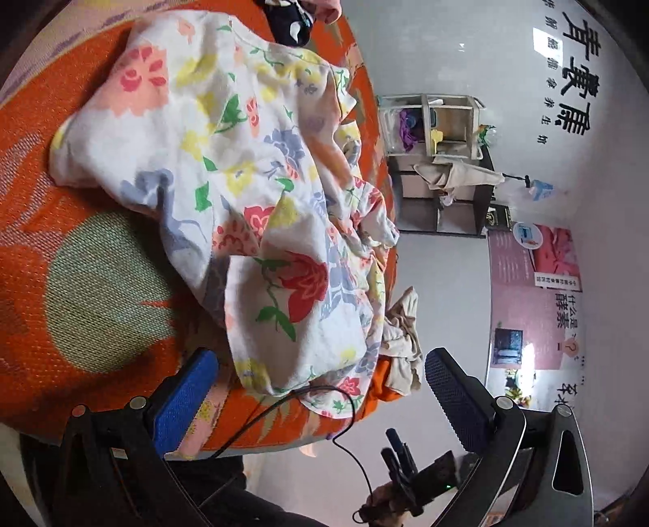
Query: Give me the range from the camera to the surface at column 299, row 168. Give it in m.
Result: 0.216
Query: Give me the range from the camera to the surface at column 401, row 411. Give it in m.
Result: 1.170
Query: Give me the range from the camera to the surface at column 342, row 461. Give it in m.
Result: 1.076
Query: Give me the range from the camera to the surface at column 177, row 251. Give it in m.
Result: 0.103
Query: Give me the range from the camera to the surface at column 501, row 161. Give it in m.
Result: 1.141
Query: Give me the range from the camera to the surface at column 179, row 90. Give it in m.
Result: 0.084
